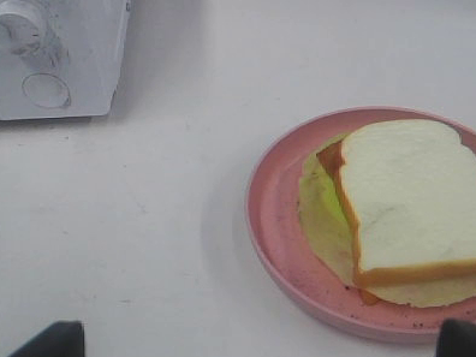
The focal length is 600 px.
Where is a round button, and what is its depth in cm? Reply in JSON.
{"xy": [46, 89], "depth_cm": 49.2}
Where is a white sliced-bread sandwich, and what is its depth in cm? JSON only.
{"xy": [427, 219], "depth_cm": 39.8}
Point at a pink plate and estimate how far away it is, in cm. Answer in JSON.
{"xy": [289, 260], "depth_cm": 43.1}
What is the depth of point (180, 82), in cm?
57.3
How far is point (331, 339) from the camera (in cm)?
39.8
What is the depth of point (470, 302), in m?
0.400
